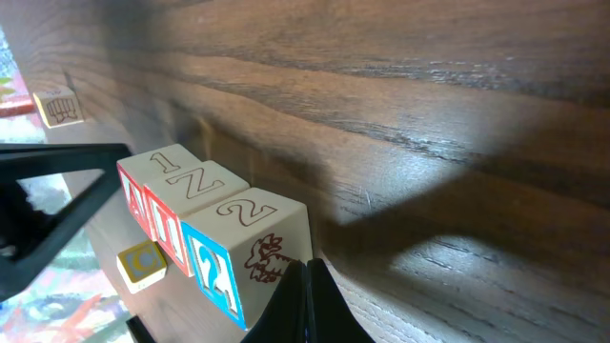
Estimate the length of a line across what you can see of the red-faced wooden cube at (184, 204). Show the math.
Real size ≈ 4.1 cm
Edge pixels: (159, 245), (212, 161)
Apparent size = sqrt((212 - 159)^2 + (245 - 161)^2) = 99 px
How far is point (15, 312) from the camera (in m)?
0.945
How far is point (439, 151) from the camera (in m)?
0.062
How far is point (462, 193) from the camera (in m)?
0.062
